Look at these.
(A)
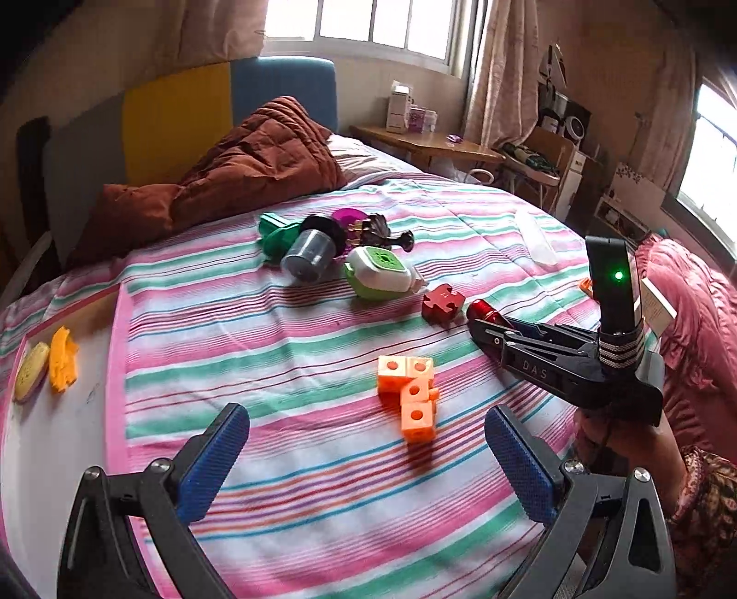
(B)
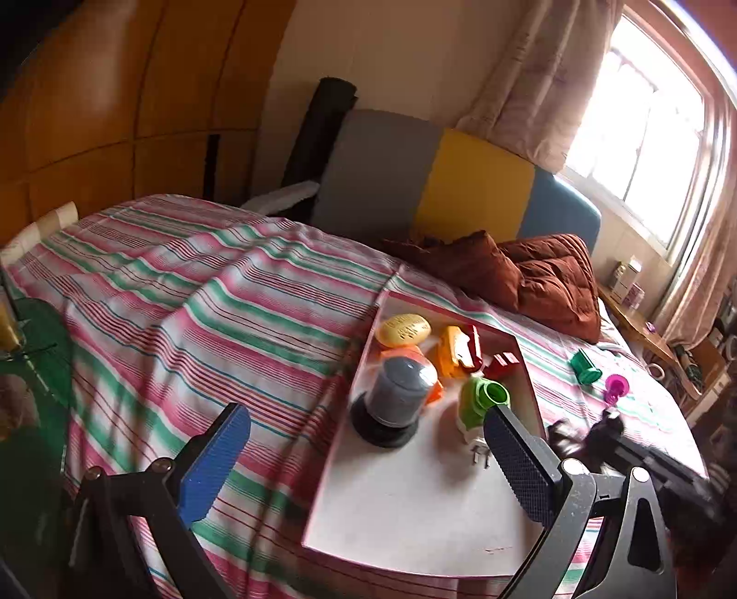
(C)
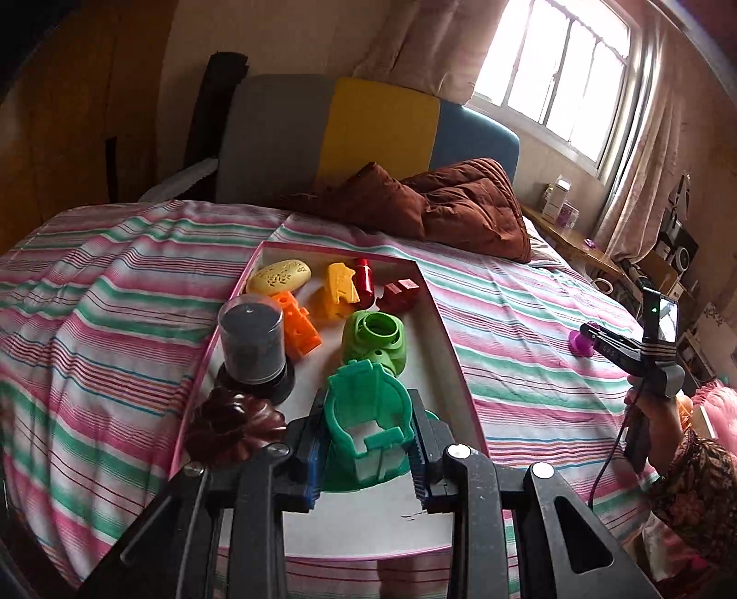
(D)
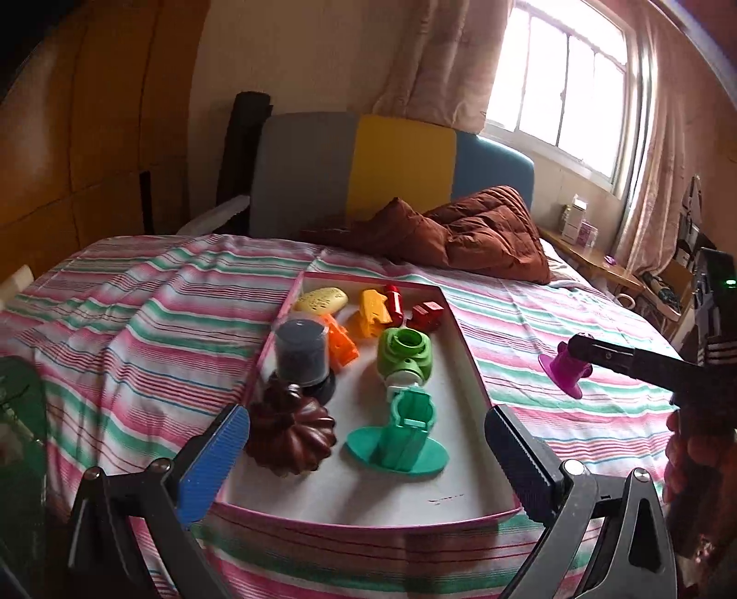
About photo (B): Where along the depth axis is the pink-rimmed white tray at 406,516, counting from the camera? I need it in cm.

16.5 centimeters

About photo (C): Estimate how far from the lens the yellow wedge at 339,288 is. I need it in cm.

26.8 centimeters

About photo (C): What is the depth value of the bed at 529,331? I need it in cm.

34.8 centimeters

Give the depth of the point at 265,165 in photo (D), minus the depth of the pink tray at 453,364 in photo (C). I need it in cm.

68.6 centimeters

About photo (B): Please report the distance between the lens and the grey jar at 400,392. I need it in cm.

18.6 centimeters

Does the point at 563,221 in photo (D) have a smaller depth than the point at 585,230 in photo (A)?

yes

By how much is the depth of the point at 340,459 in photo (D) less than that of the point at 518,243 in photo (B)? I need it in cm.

50.5 centimeters

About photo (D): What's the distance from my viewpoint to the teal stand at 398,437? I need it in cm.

15.8 centimeters

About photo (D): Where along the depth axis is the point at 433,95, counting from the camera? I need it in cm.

82.6 centimeters

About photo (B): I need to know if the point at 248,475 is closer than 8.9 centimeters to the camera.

no

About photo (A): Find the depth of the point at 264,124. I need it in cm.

45.8 centimeters

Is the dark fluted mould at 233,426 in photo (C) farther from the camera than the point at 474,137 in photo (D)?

no

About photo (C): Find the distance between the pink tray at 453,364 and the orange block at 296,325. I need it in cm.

13.1 centimeters

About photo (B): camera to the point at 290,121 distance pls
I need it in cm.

109.2 centimeters

